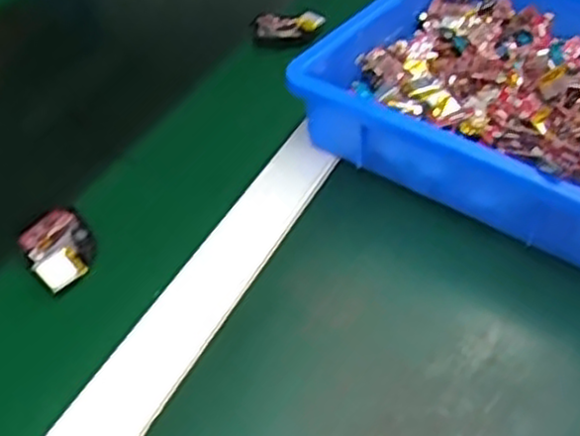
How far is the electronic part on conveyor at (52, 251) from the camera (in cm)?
43.9
